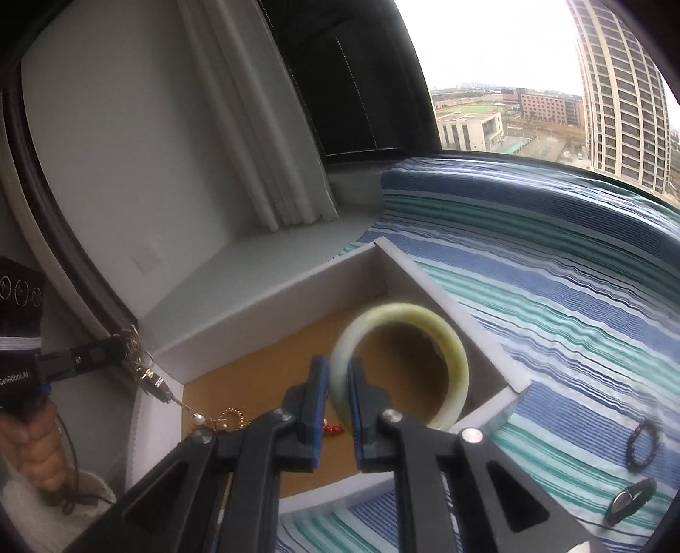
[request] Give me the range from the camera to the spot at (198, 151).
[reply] Maybe 72.2 centimetres.
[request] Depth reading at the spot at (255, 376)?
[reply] Roughly 40.3 centimetres from the viewpoint.
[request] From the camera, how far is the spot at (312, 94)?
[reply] 68.7 centimetres.
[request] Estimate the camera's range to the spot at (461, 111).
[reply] It's roughly 47.4 centimetres from the lens.
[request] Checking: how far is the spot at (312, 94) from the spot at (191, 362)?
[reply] 85.8 centimetres
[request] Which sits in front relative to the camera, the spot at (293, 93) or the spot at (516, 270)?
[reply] Pretty sure it's the spot at (516, 270).
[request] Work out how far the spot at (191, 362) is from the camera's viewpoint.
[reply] 41.6 centimetres from the camera.
